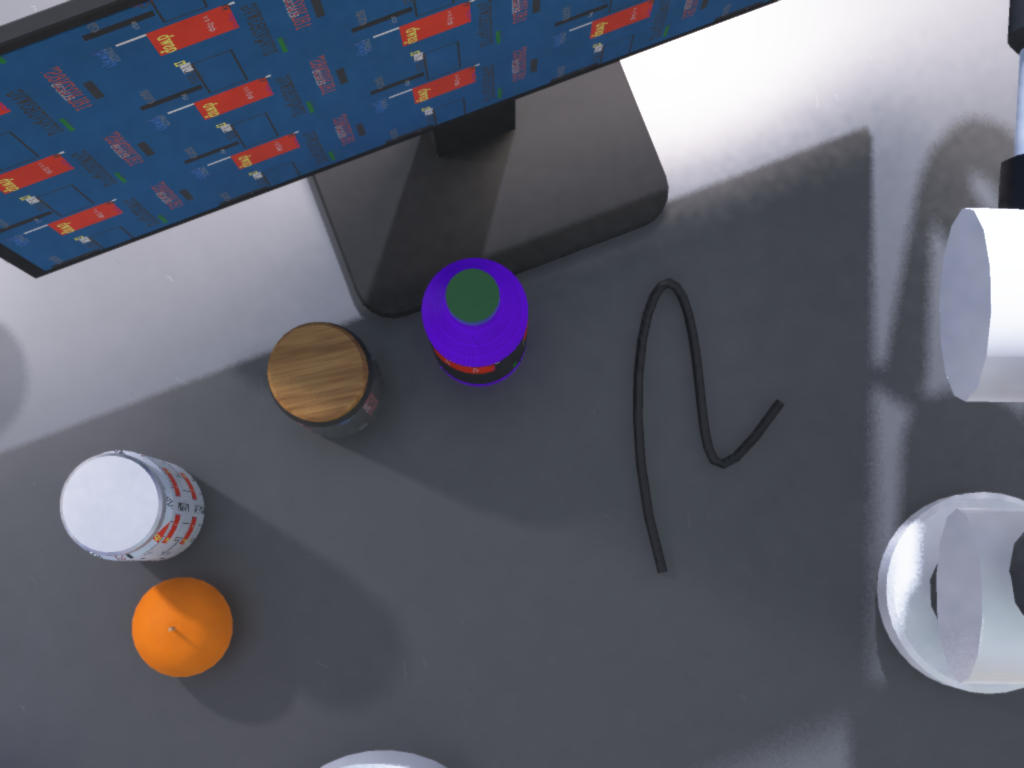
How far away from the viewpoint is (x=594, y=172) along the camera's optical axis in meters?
1.110

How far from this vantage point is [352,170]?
3.641 feet

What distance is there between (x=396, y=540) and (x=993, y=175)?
46.7 centimetres

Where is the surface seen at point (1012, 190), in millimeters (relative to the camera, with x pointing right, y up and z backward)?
(247, 96, -826)

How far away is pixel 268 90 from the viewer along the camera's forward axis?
0.819 meters

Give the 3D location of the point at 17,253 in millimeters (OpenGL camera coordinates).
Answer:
(-275, 72, -928)

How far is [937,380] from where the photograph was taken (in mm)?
1105

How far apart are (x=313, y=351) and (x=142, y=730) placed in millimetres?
285

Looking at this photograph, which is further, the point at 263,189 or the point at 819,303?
the point at 819,303

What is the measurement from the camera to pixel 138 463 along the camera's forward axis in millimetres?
973

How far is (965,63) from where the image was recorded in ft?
3.700

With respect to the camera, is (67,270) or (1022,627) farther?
(67,270)

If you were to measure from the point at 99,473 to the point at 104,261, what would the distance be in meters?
0.197

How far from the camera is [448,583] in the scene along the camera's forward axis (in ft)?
3.579

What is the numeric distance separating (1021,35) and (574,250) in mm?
353

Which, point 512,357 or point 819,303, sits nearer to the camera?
point 512,357

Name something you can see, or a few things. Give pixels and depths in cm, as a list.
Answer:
- jar (325, 379): 99.4 cm

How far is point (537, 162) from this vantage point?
3.643ft
